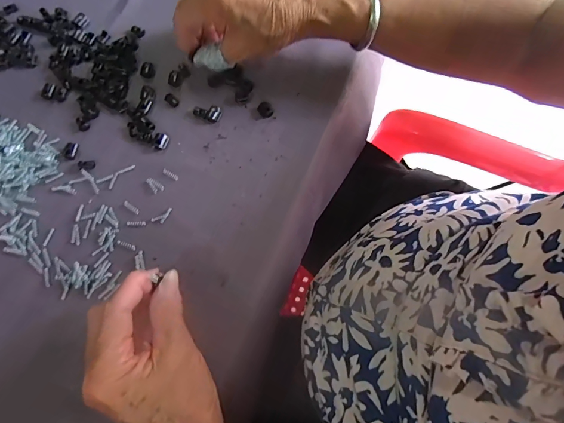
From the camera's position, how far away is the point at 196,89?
1.180 feet

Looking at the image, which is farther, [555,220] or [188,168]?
[188,168]

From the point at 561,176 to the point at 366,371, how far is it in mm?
287

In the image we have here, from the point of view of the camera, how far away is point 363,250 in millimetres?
342

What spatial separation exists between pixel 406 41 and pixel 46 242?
1.213 feet

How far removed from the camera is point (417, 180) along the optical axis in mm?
420

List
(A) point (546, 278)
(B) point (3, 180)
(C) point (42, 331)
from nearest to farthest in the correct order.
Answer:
1. (A) point (546, 278)
2. (C) point (42, 331)
3. (B) point (3, 180)

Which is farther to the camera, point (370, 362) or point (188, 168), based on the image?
point (188, 168)

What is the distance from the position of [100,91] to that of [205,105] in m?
0.105

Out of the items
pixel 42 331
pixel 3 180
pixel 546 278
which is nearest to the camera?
pixel 546 278

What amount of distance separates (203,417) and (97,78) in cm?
32.8

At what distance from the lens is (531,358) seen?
0.597 feet

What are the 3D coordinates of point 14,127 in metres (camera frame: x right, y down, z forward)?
(-0.255, -0.080, 0.333)

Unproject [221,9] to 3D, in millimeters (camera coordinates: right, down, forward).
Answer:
(-52, -173, 302)

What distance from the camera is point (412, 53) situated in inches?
13.44

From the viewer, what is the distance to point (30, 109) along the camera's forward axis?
1.120 ft

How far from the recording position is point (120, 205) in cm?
31.6

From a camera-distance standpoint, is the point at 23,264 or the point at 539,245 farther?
the point at 23,264

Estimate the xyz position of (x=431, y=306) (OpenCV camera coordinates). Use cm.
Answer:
(10.5, 6.6, 25.0)

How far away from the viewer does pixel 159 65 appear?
1.199 ft

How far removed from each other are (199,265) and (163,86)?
189mm

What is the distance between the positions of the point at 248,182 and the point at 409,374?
0.667 feet

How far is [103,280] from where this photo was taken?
0.291 metres
